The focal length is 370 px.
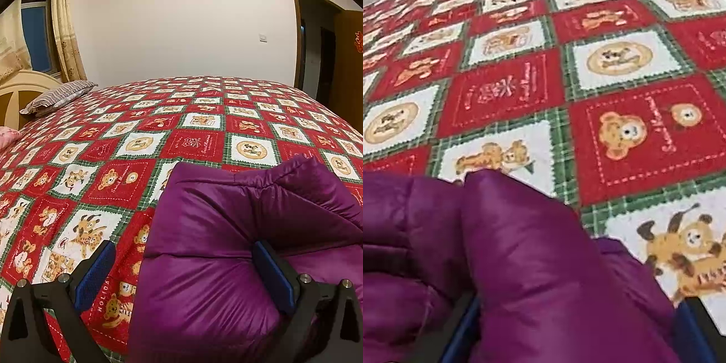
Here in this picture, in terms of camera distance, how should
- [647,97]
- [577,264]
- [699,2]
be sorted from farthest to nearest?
[699,2]
[647,97]
[577,264]

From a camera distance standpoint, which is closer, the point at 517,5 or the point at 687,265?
the point at 687,265

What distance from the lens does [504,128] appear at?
242mm

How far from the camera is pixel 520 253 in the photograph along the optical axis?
3.72 inches

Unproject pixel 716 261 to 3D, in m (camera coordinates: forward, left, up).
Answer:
(0.134, -0.068, -0.031)

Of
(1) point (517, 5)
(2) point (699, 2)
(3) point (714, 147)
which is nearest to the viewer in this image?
(3) point (714, 147)

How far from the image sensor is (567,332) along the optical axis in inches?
2.95

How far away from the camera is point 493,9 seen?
1.514 feet

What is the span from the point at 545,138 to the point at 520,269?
14.1 cm

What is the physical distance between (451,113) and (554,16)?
7.08 inches

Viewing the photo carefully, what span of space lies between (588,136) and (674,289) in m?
0.109

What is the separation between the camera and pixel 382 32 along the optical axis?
0.575m

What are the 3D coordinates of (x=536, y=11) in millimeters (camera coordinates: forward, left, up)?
(405, 13, 198)

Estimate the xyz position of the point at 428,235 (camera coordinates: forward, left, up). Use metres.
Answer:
(0.118, 0.038, -0.017)

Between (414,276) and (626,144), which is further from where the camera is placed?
(626,144)

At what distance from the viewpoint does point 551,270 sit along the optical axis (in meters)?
0.090

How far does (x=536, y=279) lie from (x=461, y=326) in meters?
0.024

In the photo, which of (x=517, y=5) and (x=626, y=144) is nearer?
(x=626, y=144)

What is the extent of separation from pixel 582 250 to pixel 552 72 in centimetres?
20.9

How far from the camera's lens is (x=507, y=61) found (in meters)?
0.315

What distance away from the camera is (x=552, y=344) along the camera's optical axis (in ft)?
0.239

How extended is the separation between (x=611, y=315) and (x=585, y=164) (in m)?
0.123

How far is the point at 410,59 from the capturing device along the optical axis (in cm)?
39.4
